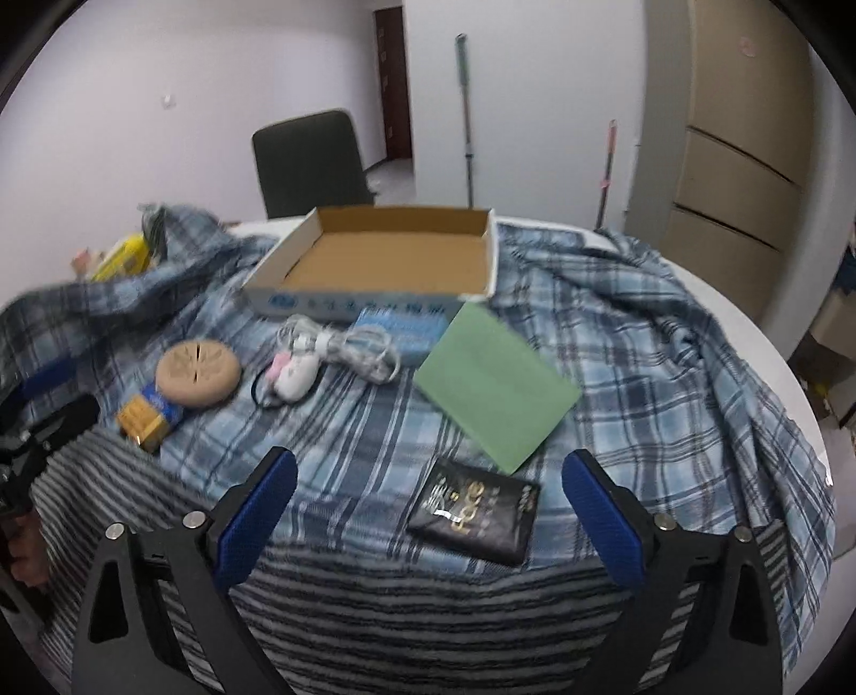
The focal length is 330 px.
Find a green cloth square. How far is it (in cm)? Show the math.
Pixel: (482, 375)
Edge pixels: (458, 425), (528, 344)
Size in the image = √((528 - 458)² + (425 - 344)²) = 107 px
Actual size ≈ 7.0 cm
Distance = focal length · actual size / size in the image = 330 · 7.0 / 107 = 21.6 cm
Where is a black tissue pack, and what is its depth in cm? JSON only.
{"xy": [476, 512], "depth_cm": 15.7}
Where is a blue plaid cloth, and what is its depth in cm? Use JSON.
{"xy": [673, 414], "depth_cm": 19.8}
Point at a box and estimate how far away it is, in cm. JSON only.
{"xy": [346, 261], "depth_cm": 37.8}
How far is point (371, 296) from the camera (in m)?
0.27
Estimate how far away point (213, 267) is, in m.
0.34
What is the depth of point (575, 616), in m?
0.10
